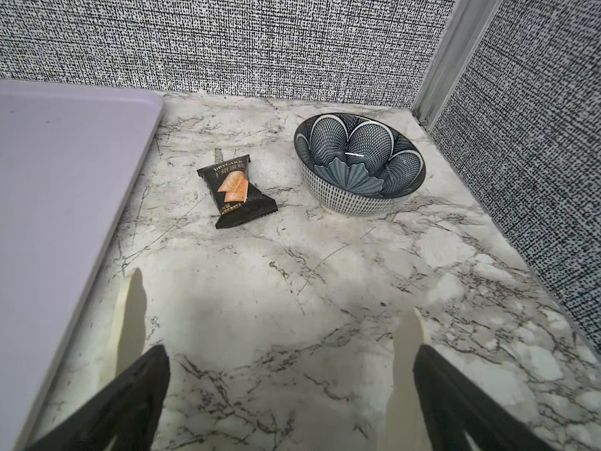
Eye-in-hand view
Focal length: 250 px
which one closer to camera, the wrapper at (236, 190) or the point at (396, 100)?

The wrapper at (236, 190) is nearer.

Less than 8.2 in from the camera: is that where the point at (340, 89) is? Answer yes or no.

No

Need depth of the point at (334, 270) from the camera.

Roughly 8.2 in.

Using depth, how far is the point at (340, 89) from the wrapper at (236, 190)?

About 12.1 in apart.

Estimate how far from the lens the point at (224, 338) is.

Somewhere near 6.5 in.

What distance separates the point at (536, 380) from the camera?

Approximately 7.1 in.

